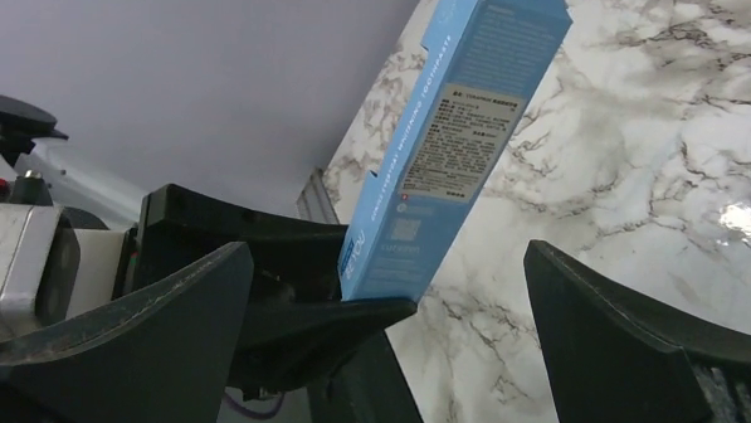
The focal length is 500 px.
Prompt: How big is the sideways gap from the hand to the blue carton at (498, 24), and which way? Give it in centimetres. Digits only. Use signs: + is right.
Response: 3.7

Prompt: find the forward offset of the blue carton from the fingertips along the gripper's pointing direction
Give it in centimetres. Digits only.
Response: 6.2

